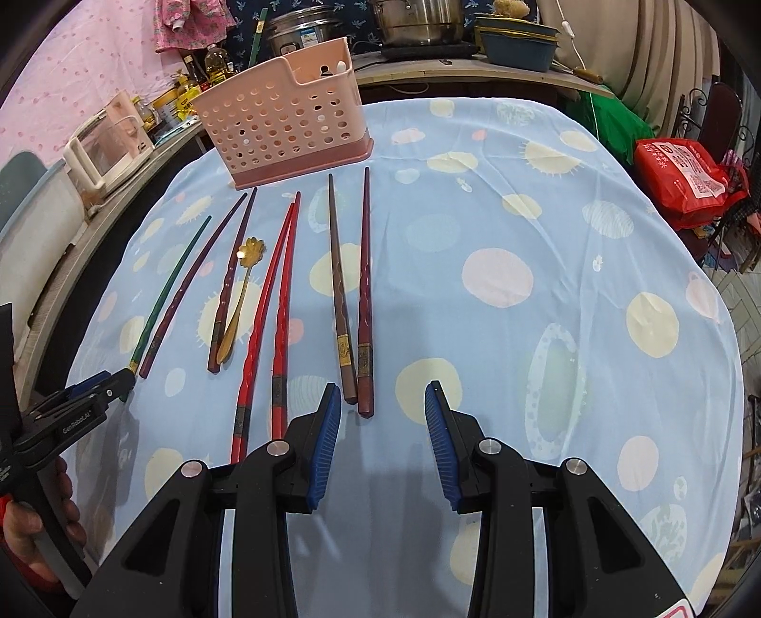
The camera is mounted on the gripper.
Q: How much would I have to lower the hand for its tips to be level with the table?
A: 1.9 centimetres
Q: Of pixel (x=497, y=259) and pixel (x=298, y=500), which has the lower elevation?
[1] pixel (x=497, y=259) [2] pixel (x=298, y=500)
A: [1] pixel (x=497, y=259)
